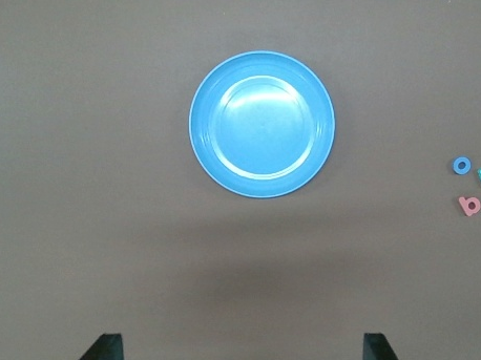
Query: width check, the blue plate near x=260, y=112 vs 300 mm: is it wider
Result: No
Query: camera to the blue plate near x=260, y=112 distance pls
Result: Around 57 cm
